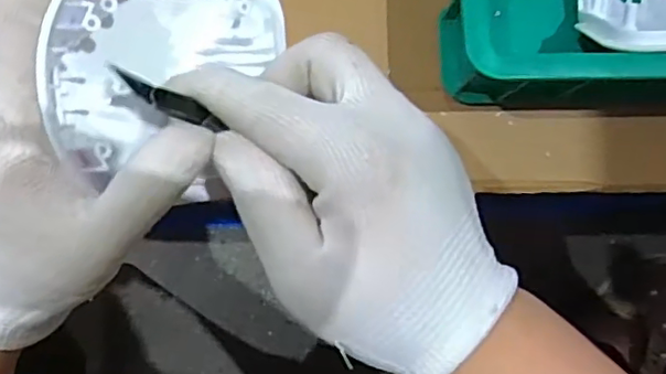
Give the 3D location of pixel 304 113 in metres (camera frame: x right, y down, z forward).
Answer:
(-0.009, -0.025, 0.217)

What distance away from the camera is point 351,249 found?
0.209 metres

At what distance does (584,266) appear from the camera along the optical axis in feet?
2.556

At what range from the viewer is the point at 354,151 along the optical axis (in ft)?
0.689

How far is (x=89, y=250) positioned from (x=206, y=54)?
87 mm

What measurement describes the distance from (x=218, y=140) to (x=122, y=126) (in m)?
0.042

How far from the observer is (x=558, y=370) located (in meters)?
0.237

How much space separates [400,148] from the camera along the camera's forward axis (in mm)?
212

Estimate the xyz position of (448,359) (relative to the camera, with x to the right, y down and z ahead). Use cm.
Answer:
(3.7, 5.6, 22.1)

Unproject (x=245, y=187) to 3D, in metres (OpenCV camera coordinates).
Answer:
(-0.030, 0.000, 0.223)

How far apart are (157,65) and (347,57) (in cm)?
7.4

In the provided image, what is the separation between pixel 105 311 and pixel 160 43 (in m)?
0.560

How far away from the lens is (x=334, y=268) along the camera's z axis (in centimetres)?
21.0

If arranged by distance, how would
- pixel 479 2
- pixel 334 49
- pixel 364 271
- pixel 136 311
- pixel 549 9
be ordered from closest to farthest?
pixel 364 271
pixel 334 49
pixel 479 2
pixel 549 9
pixel 136 311

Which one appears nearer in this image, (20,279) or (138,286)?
(20,279)

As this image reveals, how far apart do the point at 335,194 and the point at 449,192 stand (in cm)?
4.0

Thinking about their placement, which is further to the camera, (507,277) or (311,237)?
(507,277)

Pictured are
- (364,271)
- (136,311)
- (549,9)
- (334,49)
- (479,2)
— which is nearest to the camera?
(364,271)

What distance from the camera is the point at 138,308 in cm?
75.2

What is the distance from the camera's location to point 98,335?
73.7cm

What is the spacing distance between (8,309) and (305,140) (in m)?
0.119

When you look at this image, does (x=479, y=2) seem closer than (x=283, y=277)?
No

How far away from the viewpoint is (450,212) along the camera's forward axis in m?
0.222
